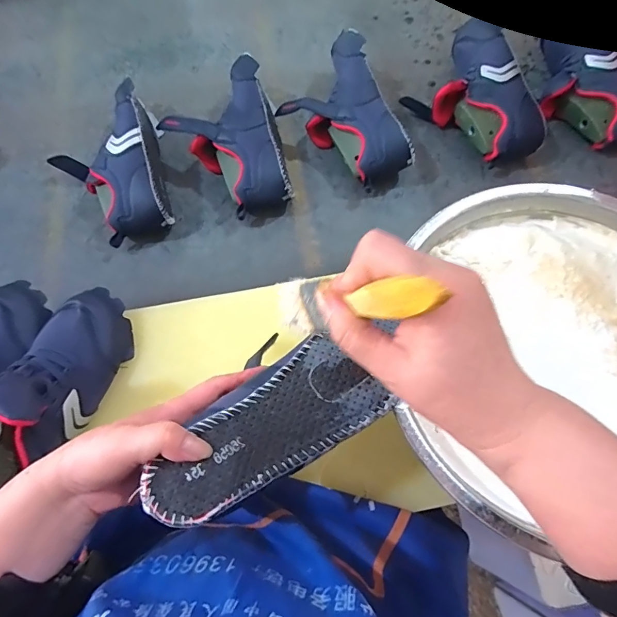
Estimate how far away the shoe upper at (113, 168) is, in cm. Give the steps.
Endpoints: (129, 78), (113, 247)
Actual size ≈ 23.6 cm
Apparent size = √((129 − 113)² + (247 − 78)²) = 170 px
Focal length ≈ 410 px
Depth = focal length × actual size ÷ apparent size = 410 × 23.6 ÷ 170 = 56.9 cm
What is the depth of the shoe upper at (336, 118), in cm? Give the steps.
Endpoints: (293, 100), (388, 179)
Actual size ≈ 18.2 cm
Apparent size = √((388 − 293)² + (179 − 100)²) = 124 px
Depth = focal length × actual size ÷ apparent size = 410 × 18.2 ÷ 124 = 60.2 cm
